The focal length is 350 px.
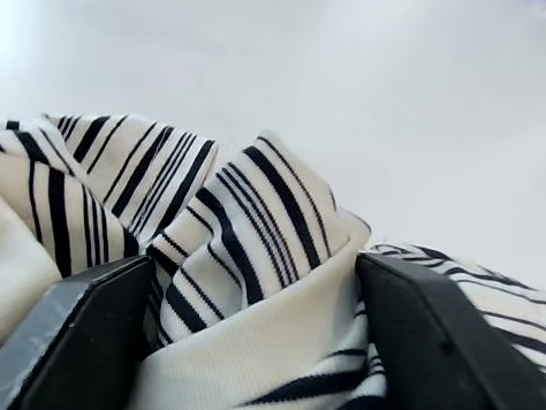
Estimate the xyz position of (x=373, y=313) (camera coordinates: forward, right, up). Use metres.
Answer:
(0.085, 0.025, -0.027)

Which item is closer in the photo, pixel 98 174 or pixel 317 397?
pixel 317 397

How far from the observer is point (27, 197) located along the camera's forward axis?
0.296 ft

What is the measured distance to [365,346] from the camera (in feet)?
0.278

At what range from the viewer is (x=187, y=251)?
0.096 m

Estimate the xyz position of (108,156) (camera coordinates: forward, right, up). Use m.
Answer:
(0.114, -0.053, 0.016)

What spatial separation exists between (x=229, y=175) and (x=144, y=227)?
0.101 feet

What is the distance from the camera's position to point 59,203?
0.094m

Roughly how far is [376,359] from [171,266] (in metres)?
0.057

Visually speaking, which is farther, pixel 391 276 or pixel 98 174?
pixel 98 174

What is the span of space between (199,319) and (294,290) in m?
0.024

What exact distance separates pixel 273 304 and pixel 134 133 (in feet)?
0.260

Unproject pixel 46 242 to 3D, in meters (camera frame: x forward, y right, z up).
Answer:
(0.087, -0.058, -0.010)

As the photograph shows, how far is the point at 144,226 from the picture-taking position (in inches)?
4.17

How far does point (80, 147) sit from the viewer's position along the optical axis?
111 mm

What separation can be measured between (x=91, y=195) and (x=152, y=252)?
27 mm

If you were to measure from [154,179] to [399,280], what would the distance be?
81 mm

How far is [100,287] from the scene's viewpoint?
0.216 ft

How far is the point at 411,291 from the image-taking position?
6.9 centimetres

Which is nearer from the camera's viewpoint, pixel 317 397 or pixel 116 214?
pixel 317 397

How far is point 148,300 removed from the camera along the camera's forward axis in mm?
86
